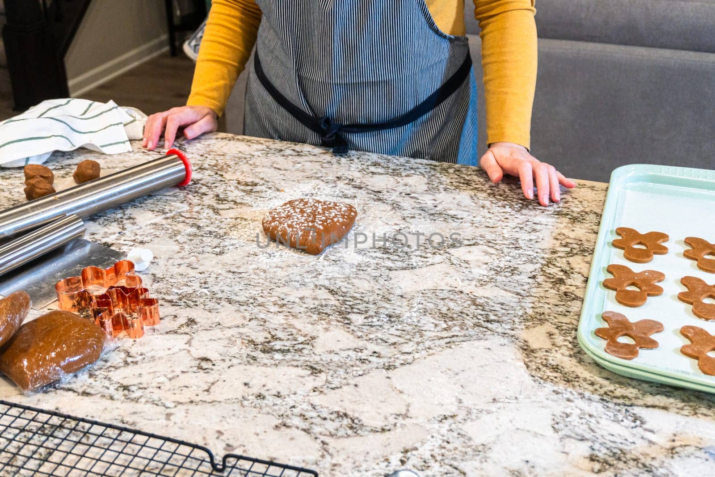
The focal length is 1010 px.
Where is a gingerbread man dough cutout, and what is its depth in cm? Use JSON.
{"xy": [629, 331], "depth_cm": 118.9}
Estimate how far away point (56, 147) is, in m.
1.587
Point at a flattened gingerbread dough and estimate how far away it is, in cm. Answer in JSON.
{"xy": [309, 224], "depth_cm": 136.0}
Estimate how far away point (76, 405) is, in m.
1.109
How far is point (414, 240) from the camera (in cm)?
138.7
